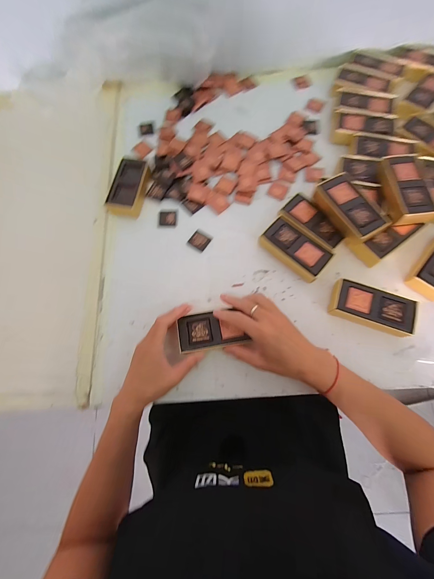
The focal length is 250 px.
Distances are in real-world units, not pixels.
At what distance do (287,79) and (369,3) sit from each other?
91.4 cm

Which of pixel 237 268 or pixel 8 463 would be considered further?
pixel 8 463

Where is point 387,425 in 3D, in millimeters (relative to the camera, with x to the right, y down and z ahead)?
(213, 170, 314)

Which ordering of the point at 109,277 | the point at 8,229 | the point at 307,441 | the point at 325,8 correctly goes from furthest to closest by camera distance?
the point at 325,8
the point at 8,229
the point at 307,441
the point at 109,277

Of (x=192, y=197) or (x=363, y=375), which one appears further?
(x=192, y=197)

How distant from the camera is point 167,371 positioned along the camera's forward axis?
33.5cm

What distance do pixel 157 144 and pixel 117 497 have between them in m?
0.623

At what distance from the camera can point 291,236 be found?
42.1cm

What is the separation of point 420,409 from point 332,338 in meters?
1.039

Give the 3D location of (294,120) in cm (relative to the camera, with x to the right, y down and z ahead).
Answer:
(16.6, -36.2, 53.9)

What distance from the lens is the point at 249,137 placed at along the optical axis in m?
0.529

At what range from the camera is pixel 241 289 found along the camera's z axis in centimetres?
42.5

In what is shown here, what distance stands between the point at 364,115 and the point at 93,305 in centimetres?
62.9

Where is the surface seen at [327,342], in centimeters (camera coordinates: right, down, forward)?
(17.5, 8.4, 39.5)

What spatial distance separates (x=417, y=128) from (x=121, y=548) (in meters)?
0.798

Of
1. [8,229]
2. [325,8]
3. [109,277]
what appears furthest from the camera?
[325,8]

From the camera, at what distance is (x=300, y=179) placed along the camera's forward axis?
1.610 ft

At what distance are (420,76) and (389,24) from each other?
83.6 cm

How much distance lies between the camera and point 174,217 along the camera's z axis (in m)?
0.473

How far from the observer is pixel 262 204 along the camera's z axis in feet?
1.562

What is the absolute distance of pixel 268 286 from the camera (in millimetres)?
424

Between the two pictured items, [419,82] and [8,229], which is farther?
[8,229]

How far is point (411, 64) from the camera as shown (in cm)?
53.4
